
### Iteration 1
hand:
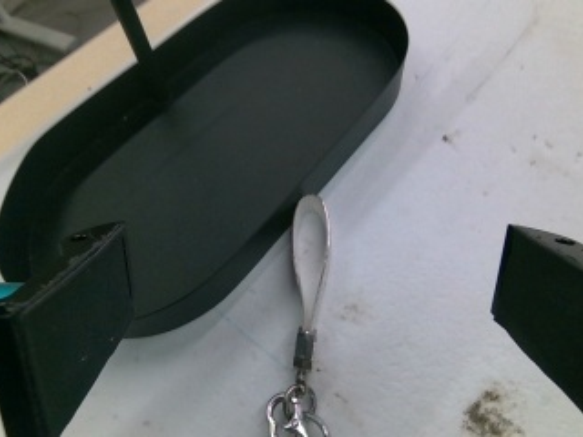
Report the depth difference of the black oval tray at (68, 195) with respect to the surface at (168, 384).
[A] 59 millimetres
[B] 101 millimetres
A

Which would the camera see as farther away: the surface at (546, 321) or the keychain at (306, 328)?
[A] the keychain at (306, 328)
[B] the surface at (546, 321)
A

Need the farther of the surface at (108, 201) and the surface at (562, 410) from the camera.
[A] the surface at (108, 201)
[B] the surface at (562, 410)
A


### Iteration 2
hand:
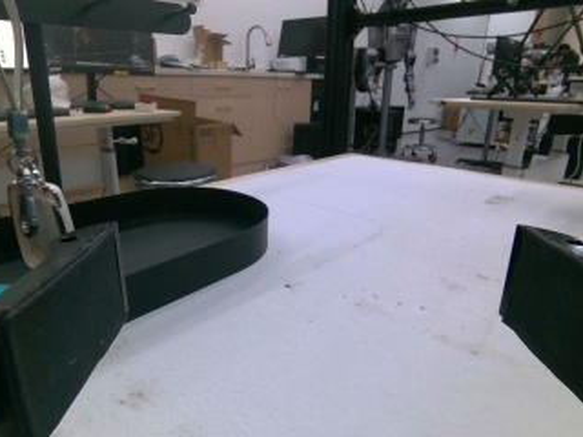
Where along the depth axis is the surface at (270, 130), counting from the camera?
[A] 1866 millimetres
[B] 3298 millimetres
B

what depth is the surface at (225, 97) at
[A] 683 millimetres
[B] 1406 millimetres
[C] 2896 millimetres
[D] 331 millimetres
C

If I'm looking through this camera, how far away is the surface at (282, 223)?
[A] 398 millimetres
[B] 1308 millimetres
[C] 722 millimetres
A

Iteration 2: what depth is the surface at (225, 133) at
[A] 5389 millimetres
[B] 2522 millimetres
B

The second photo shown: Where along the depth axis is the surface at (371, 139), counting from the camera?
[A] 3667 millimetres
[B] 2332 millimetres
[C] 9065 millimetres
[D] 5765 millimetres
A

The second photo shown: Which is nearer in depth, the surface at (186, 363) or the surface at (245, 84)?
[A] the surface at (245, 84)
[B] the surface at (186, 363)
B

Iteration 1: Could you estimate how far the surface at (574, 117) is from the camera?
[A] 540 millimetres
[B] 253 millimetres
B

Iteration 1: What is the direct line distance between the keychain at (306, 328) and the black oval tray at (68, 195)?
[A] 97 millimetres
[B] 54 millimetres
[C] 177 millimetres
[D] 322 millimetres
C

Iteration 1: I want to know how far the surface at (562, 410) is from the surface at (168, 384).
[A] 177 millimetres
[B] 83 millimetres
A

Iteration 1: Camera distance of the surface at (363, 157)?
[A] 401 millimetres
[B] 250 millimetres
B

